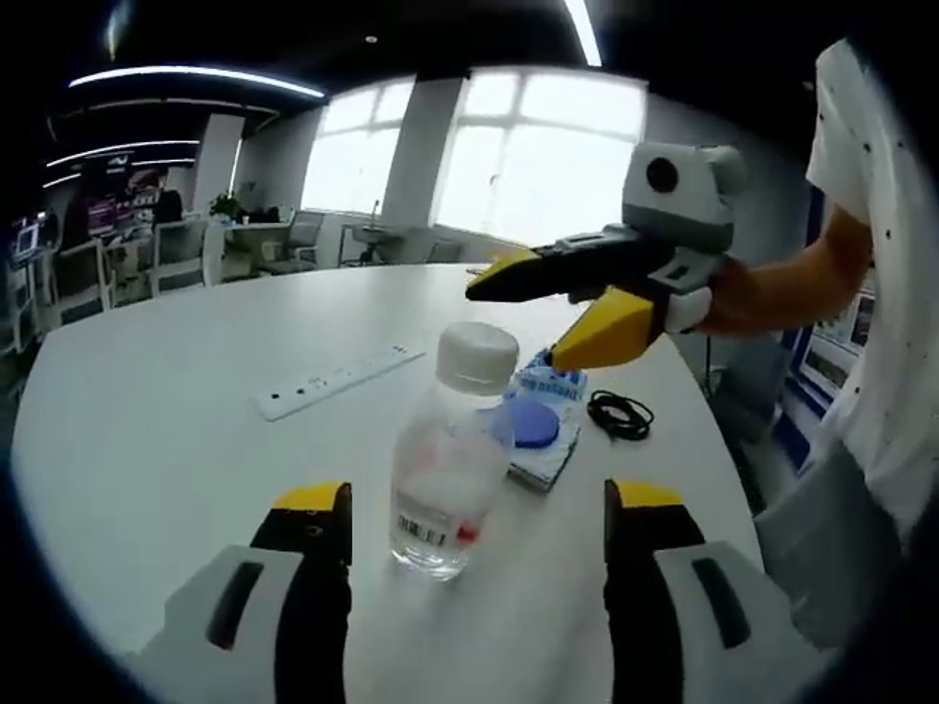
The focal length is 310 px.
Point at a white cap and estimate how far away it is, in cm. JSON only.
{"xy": [477, 355], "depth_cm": 11.1}
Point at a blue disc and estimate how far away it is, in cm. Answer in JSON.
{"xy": [536, 424], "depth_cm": 36.0}
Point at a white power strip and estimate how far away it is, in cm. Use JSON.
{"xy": [279, 402], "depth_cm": 29.8}
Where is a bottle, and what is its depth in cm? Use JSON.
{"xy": [451, 451], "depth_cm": 12.0}
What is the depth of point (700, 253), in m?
0.14
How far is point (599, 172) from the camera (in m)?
2.06
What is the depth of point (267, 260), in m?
2.54
